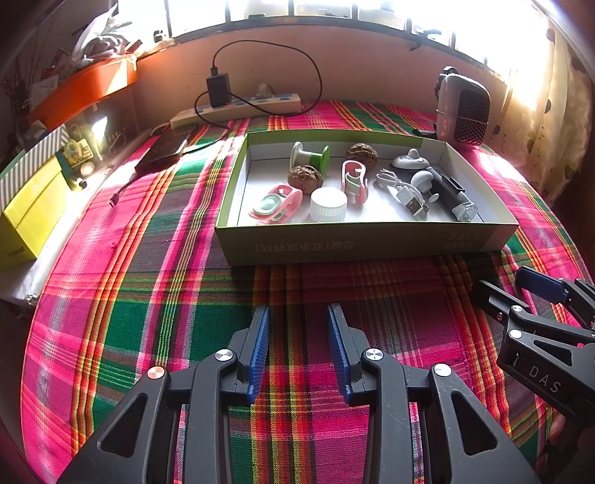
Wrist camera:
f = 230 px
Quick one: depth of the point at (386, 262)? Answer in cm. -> ~14.9 cm.
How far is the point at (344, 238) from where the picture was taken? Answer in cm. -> ~13.1 cm.
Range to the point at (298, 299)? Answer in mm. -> ~135 mm.
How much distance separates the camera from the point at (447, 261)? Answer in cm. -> ~14.8 cm.
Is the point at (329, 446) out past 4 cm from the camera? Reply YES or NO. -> YES.
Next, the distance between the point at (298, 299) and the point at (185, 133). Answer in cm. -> ~33.9 cm.
